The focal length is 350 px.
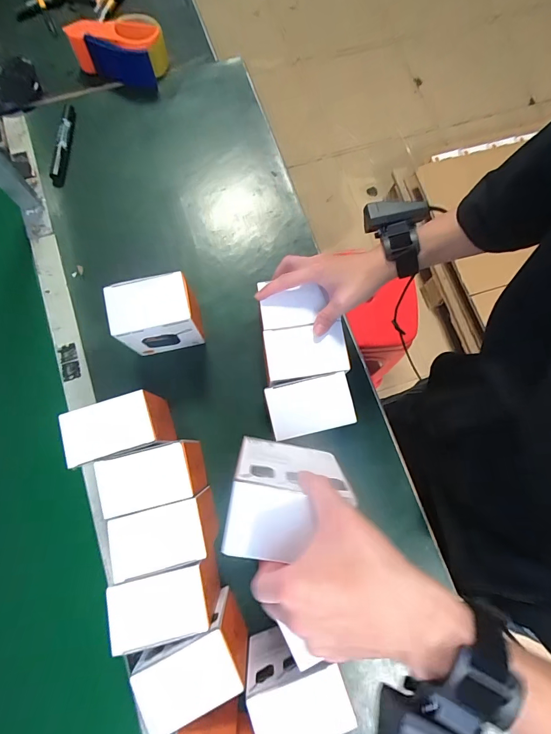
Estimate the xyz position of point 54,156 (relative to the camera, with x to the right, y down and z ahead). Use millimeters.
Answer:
(-361, -343, 578)

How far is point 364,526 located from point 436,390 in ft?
0.99

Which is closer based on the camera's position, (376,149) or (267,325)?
(267,325)

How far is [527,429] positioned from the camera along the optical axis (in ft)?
1.00

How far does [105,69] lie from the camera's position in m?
0.61

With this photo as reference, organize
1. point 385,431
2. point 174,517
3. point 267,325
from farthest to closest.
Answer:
point 385,431
point 267,325
point 174,517

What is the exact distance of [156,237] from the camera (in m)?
0.58

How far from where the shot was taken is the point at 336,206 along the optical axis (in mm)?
1459

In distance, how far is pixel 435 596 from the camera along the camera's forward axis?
0.22m

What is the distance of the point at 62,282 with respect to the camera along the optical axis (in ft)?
1.80

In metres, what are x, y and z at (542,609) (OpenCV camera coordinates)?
(0.278, 0.253, 0.370)

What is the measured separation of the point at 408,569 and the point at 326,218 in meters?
1.47

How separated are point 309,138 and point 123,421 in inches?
56.61

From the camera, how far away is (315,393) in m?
0.42

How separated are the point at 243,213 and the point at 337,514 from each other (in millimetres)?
492

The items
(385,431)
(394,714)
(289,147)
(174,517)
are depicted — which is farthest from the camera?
(289,147)

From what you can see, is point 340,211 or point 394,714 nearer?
point 394,714

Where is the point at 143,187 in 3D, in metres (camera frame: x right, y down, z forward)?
(-0.221, -0.299, 0.591)

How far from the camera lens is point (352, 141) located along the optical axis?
1481 mm

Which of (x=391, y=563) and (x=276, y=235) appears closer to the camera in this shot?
(x=391, y=563)

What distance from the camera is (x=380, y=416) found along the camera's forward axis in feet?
1.75

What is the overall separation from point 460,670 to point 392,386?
1.11 metres
